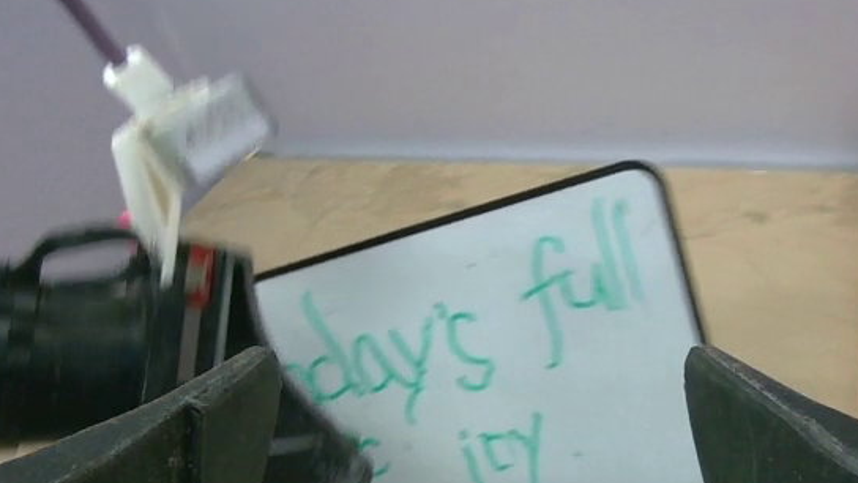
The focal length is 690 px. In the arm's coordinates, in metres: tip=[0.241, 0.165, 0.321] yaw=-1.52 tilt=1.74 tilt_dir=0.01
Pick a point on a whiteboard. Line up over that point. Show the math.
Whiteboard: at (488, 335)
Spot straight below the gripper: below the picture
Offset right in the picture ≈ -0.044 m
Offset up in the picture ≈ 0.184 m
Picture right, in the arm's axes = (cos(yaw), sin(yaw)) = (cos(-1.52), sin(-1.52)) = (0.051, -0.999)
Picture up, in the arm's axes = (-sin(yaw), cos(yaw)) = (0.999, 0.051)
Move = offset right * picture right + offset up * picture up = -0.044 * (0.051, -0.999) + 0.184 * (0.999, 0.051) = (0.182, 0.053) m
New position = tip + move = (0.241, 0.165) + (0.182, 0.053) = (0.423, 0.218) m
Length of the move = sqrt(0.182^2 + 0.053^2) = 0.190 m
Lined up to begin with (within 0.02 m)? 0.190 >= 0.02, so no
